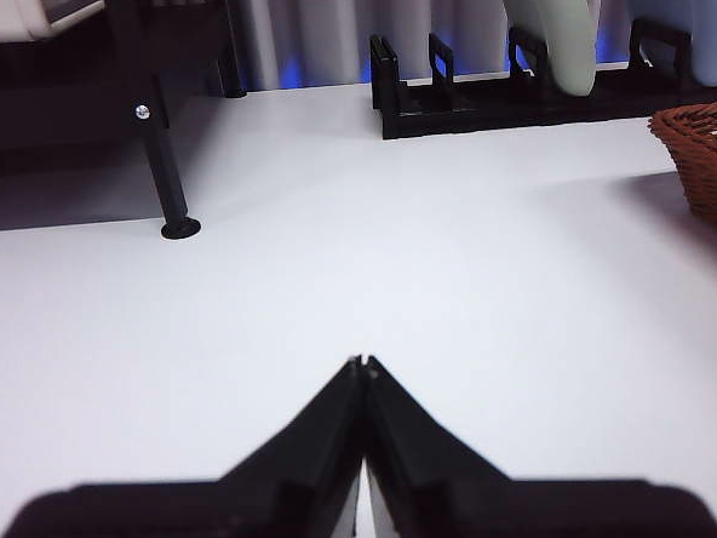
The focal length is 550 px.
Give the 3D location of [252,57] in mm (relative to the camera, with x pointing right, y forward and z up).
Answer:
(-141, 735, 283)

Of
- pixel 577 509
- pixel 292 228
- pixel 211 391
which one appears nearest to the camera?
pixel 577 509

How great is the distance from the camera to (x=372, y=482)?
0.108m

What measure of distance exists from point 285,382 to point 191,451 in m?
0.055

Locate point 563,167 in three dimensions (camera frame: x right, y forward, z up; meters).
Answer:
(0.179, 0.480, 0.089)

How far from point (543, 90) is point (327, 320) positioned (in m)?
0.383

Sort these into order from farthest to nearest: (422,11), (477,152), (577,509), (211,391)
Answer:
(422,11)
(477,152)
(211,391)
(577,509)

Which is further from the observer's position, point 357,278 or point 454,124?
point 454,124

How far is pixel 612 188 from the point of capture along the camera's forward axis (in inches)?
17.45

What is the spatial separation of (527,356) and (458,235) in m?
0.129

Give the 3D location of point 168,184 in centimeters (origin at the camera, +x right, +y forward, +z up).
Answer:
(-13.5, 39.3, 6.0)

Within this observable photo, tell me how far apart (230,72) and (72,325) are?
0.487 meters

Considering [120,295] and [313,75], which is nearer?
[120,295]

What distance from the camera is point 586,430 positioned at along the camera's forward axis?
24.6 cm

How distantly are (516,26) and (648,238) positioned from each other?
13.61 inches

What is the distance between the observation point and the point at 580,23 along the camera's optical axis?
50.2 cm

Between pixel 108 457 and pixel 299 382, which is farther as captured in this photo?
pixel 299 382

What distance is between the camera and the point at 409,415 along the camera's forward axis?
0.098 metres

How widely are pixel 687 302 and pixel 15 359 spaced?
38.0cm

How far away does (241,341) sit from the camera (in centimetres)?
31.1

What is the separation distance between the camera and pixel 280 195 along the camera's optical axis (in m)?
0.467

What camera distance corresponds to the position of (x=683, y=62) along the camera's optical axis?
561mm

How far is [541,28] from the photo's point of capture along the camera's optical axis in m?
0.532
